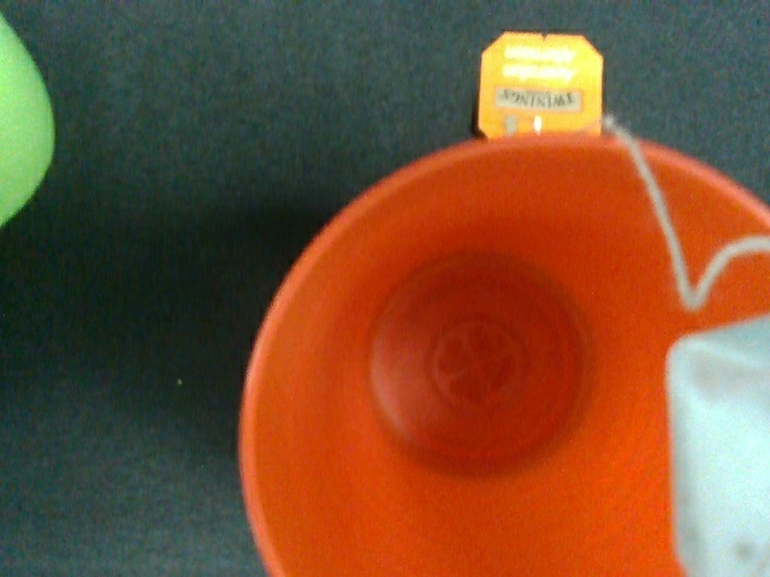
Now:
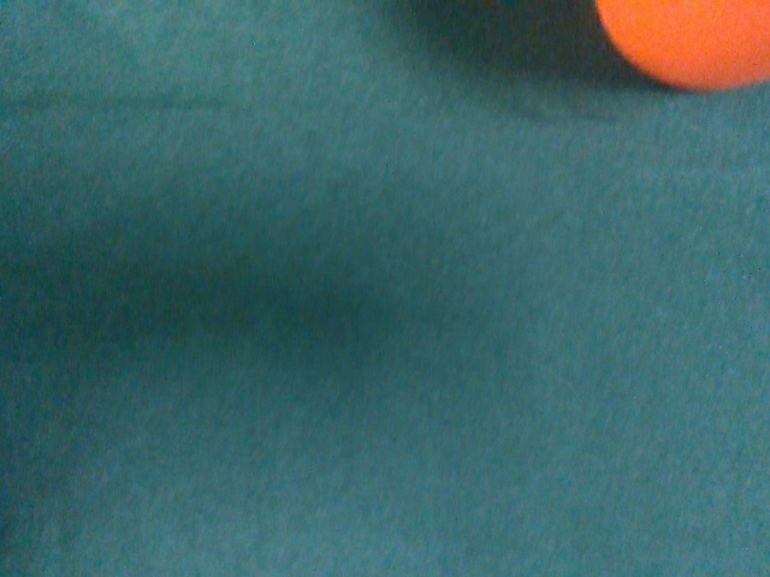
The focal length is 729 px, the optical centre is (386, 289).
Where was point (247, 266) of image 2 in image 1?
out of view
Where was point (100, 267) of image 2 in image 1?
out of view
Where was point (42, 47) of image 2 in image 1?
out of view
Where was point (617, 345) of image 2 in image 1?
out of view
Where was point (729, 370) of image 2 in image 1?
out of view
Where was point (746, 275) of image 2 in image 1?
out of view
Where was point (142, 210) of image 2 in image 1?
out of view
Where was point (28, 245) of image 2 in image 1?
out of view
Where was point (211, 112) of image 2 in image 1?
out of view
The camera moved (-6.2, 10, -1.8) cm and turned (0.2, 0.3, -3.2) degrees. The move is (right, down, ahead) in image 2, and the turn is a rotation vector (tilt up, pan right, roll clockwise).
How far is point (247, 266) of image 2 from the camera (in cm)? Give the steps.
In image 1: out of view, so can't triangulate
Estimated depth ≈ 19.5 cm
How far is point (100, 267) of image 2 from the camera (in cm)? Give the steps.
In image 1: out of view, so can't triangulate
Estimated depth ≈ 19.5 cm
